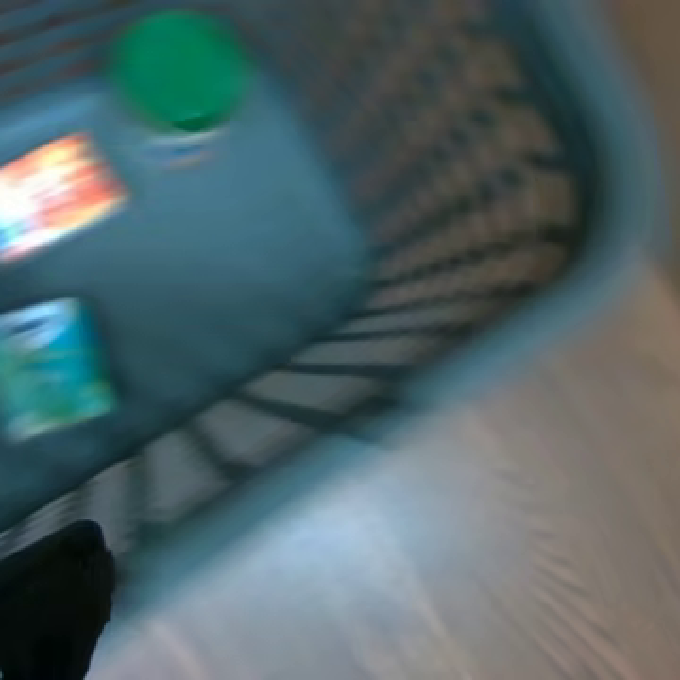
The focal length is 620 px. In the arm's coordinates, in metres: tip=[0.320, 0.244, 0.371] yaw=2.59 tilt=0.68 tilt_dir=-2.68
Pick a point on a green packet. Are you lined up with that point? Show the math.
Green packet: pixel (53, 390)
Spot straight below the gripper: (211, 439)
Gap right in the image ≈ -0.096 m
Gap up in the image ≈ 0.032 m
Image right, in the arm's axes = (cos(yaw), sin(yaw)) = (cos(2.59), sin(2.59)) = (-0.852, 0.524)
Image up, in the arm's axes = (-sin(yaw), cos(yaw)) = (-0.524, -0.852)
Move = gap right × image right + gap up × image up = -0.096 × (-0.852, 0.524) + 0.032 × (-0.524, -0.852) = (0.065, -0.078) m
Target = tip + move = (0.320, 0.244) + (0.065, -0.078) = (0.385, 0.166) m
Length of the move = √(0.065² + (-0.078)²) = 0.102 m
Lined up (within 0.02 m)? 0.102 ≥ 0.02, so no
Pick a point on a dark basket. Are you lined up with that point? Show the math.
Dark basket: pixel (414, 267)
Spot straight below the gripper: (211, 439)
Gap right in the image ≈ 0.117 m
Gap up in the image ≈ 0.115 m
Image right, in the arm's axes = (cos(yaw), sin(yaw)) = (cos(2.59), sin(2.59)) = (-0.852, 0.524)
Image up, in the arm's axes = (-sin(yaw), cos(yaw)) = (-0.524, -0.852)
Move = gap right × image right + gap up × image up = 0.117 × (-0.852, 0.524) + 0.115 × (-0.524, -0.852) = (-0.160, -0.037) m
Target = tip + move = (0.320, 0.244) + (-0.160, -0.037) = (0.160, 0.207) m
Length of the move = √((-0.160)² + (-0.037)²) = 0.164 m
Lined up (within 0.02 m)? 0.164 ≥ 0.02, so no
